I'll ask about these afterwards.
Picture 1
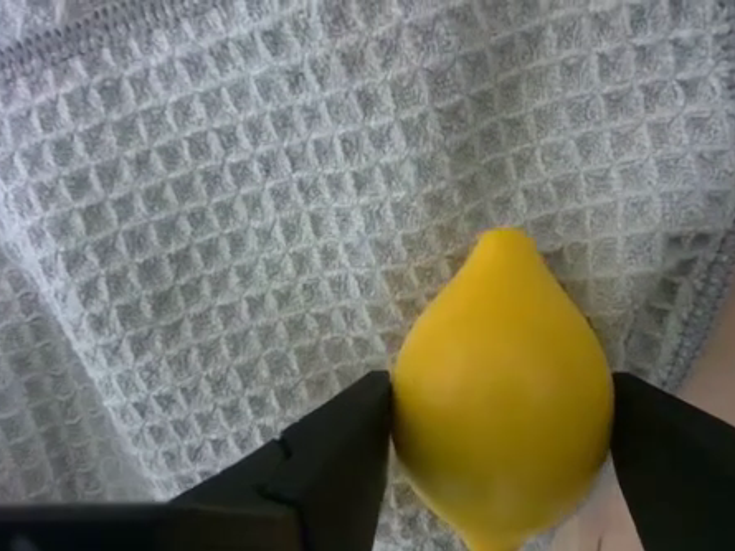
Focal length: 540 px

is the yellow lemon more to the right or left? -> Right.
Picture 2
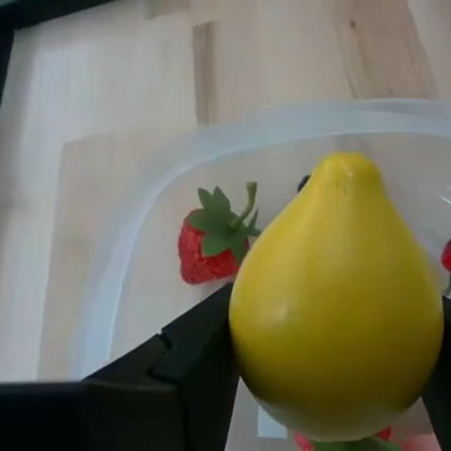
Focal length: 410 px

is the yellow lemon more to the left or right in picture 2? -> Right.
